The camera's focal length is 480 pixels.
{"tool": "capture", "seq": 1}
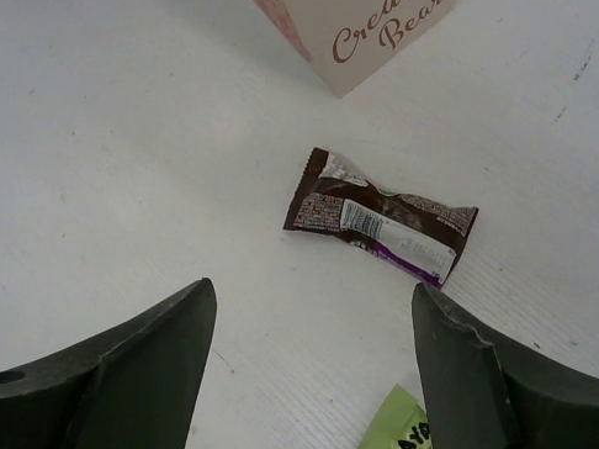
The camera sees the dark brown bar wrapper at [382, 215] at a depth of 30 centimetres.
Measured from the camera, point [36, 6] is 48 centimetres away.
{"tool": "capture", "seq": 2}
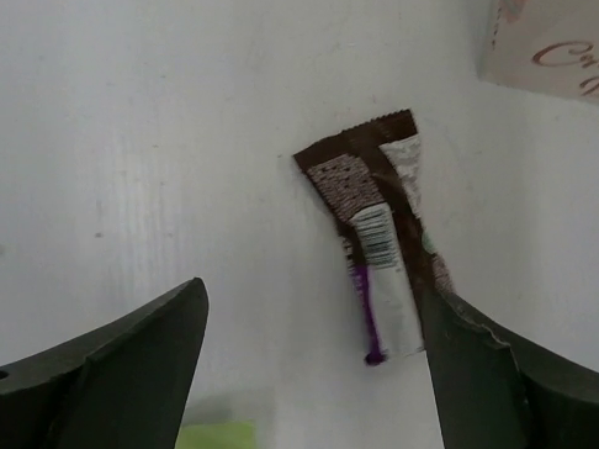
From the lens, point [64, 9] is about 24 centimetres away.
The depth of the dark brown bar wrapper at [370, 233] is 23 centimetres.
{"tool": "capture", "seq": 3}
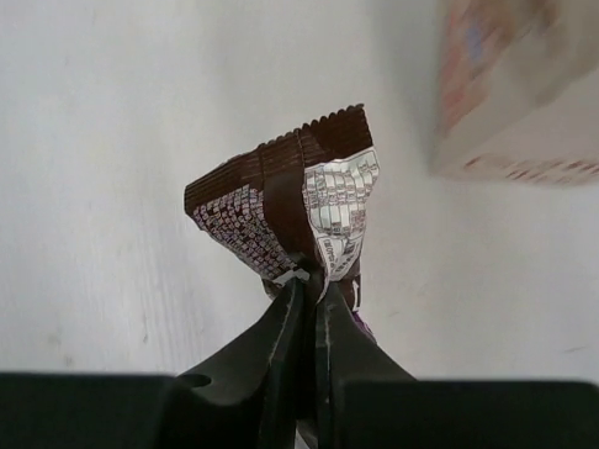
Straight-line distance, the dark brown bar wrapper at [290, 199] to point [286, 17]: 22 centimetres.
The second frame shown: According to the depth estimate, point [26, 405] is 6 centimetres from the camera.
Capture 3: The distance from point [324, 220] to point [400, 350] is 20 centimetres.
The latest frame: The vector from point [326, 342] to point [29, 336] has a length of 27 centimetres.
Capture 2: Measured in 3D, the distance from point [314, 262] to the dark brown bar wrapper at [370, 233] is 4 centimetres.
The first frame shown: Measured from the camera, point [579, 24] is 32 centimetres away.
